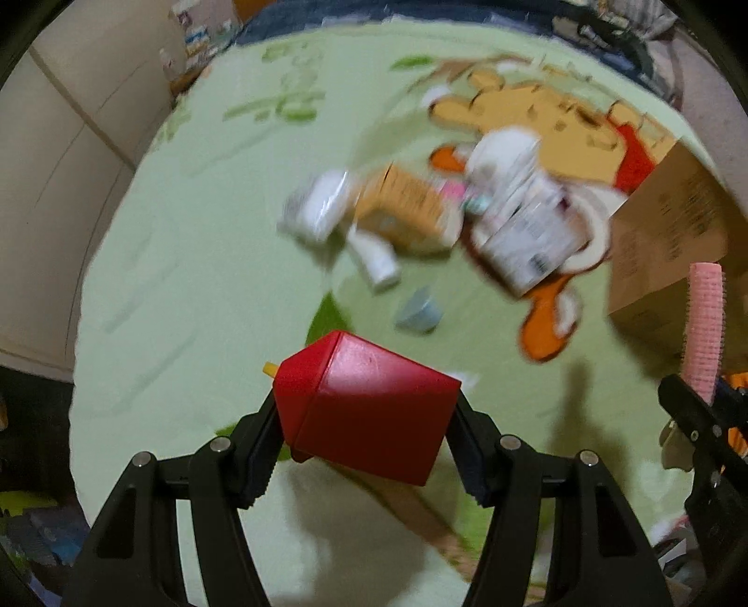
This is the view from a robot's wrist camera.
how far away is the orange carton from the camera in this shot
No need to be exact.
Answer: About 217 millimeters.
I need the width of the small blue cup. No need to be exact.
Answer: 34 millimeters wide.
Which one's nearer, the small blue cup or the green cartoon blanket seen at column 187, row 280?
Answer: The small blue cup, it seems.
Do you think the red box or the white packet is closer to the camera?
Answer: That would be the red box.
